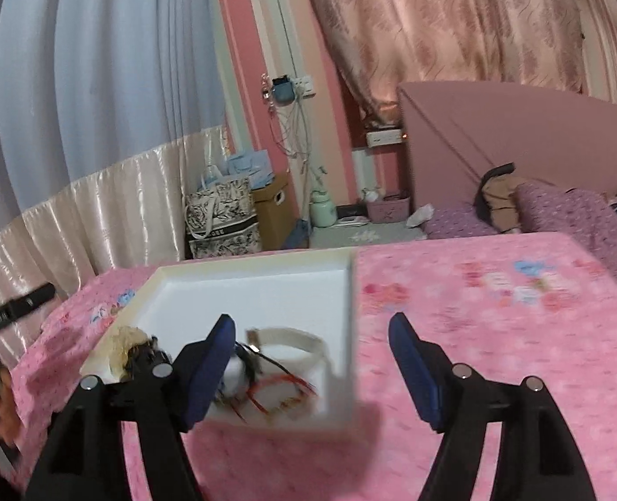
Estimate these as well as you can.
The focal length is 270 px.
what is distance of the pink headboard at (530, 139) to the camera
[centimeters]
82.4 centimeters.

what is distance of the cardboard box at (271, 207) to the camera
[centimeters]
107.8 centimeters.

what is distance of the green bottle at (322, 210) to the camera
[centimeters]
122.0 centimeters.

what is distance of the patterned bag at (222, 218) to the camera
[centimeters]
88.9 centimeters.

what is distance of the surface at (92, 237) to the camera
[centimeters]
56.2 centimeters.

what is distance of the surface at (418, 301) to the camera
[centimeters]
28.3 centimeters.

